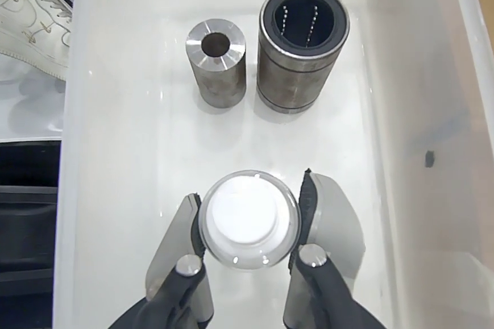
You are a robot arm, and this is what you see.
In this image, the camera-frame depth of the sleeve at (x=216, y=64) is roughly 0.167 meters.
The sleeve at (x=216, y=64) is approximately 0.034 meters in width.
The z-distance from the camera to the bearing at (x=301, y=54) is 0.148 meters.
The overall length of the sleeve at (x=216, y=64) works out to 0.060 meters.
